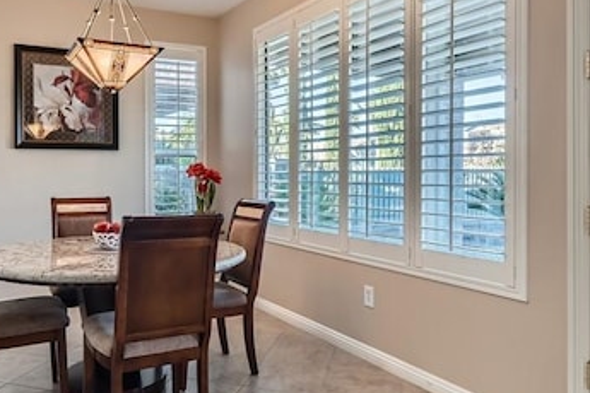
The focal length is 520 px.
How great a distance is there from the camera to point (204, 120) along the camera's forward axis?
195 inches

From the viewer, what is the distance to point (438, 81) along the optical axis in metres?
2.75

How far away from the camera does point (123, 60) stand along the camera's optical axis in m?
2.60

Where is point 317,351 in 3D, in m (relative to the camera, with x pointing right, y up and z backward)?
(0.12, -0.99, -3.40)

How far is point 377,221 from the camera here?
318 cm

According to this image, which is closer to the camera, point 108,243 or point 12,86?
point 108,243

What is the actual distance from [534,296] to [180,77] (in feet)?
11.8

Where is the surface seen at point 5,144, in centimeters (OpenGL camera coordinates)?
(-239, 43, -398)

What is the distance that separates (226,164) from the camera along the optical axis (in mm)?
4892

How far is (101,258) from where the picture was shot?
2.31 m

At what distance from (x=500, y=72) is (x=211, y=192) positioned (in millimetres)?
2611

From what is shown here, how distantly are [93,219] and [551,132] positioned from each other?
277 cm

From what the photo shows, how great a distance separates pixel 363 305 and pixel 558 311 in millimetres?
1209

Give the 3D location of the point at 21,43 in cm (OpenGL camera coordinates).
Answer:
(-229, 128, -402)

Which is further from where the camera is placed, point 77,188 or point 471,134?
point 77,188

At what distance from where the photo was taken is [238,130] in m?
4.68

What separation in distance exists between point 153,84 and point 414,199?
284 centimetres

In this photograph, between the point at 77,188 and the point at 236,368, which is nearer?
the point at 236,368

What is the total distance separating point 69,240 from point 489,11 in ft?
8.35

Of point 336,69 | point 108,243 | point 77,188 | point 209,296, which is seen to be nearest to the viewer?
point 209,296

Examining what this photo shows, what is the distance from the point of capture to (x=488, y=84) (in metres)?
2.54

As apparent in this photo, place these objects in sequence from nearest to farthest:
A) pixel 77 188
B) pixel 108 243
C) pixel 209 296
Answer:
pixel 209 296, pixel 108 243, pixel 77 188

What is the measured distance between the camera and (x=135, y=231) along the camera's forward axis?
6.18 feet
